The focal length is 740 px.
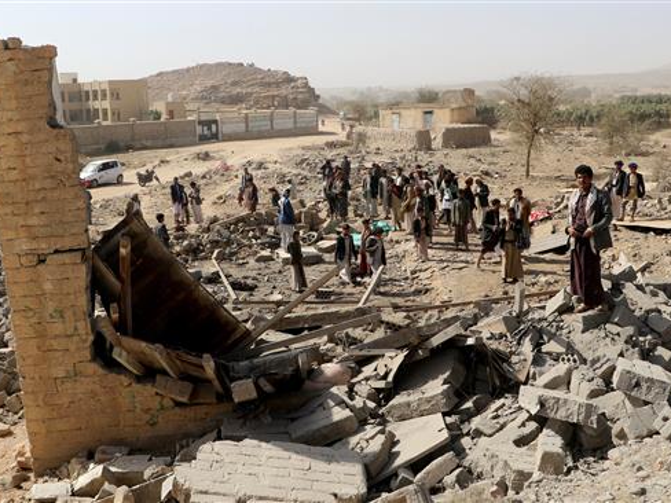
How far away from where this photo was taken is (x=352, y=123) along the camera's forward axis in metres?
58.8

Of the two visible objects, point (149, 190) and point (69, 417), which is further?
point (149, 190)

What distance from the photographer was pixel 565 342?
6875 mm

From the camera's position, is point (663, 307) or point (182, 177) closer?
point (663, 307)

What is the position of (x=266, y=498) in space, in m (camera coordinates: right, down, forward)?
(-0.49, 1.76, 5.25)

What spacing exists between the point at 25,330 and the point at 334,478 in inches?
121

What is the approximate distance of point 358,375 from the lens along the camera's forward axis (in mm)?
6968

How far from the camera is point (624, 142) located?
3315 cm

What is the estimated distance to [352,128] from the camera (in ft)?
140

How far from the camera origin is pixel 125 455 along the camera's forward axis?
6.51 metres

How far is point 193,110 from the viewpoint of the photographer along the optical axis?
67074mm

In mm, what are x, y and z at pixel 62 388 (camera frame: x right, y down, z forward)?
(-2443, 1225, 6615)

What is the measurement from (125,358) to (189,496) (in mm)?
1625

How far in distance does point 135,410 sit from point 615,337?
14.6ft

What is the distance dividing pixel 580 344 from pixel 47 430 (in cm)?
496

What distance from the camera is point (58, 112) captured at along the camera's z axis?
6.52 meters

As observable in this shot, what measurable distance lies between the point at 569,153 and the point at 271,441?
30.8m

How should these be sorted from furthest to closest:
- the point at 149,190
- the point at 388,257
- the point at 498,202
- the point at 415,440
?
the point at 149,190 → the point at 388,257 → the point at 498,202 → the point at 415,440

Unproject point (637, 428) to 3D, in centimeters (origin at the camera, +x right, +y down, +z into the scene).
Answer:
(223, 130, 543)

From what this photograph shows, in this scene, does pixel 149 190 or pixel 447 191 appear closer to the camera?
pixel 447 191

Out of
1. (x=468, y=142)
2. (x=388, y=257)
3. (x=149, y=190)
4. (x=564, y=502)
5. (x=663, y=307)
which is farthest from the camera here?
(x=468, y=142)

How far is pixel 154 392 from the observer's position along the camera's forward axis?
262 inches

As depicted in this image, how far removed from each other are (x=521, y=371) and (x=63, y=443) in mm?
4212
